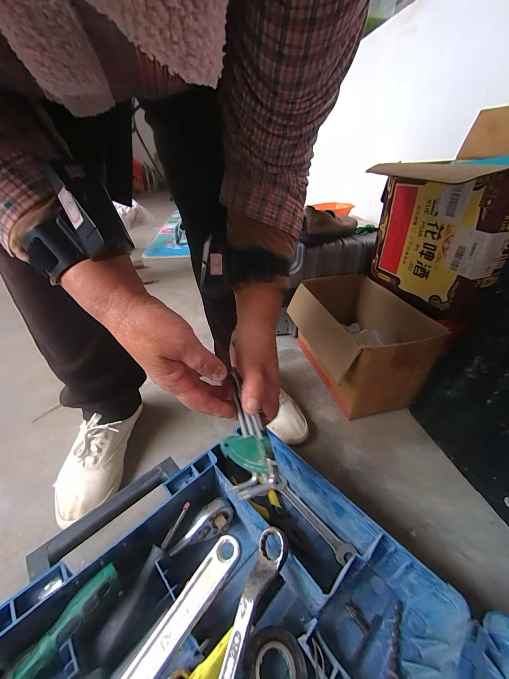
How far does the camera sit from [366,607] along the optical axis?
31.6 cm

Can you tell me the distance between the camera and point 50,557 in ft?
0.98

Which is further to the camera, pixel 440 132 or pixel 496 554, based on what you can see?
pixel 440 132

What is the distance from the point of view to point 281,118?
223mm

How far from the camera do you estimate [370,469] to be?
1.529 feet

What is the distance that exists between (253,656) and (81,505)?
0.942ft

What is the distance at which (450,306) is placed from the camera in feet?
1.62

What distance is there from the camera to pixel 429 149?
698mm

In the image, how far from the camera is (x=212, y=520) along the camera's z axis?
14.01 inches

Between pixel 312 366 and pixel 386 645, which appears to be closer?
pixel 386 645

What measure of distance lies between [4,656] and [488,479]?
633mm

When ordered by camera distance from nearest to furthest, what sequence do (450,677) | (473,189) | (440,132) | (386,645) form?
(450,677), (386,645), (473,189), (440,132)

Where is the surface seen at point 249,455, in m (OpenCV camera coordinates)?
(-0.006, 0.140, 0.317)

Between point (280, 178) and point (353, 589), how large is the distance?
1.632 ft

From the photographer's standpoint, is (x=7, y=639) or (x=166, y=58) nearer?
(x=166, y=58)

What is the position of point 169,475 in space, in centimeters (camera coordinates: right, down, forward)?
(-12.3, 19.7, 38.1)

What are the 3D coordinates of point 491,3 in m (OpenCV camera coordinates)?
(0.478, -0.675, 0.529)

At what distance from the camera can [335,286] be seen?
2.349 ft

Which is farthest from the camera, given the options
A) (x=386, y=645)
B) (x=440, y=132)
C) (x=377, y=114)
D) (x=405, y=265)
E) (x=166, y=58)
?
(x=377, y=114)

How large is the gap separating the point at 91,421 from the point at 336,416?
1.533ft

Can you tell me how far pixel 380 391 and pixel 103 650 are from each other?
0.51 m

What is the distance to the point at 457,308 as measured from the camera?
47.8 centimetres

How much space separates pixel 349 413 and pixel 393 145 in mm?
843
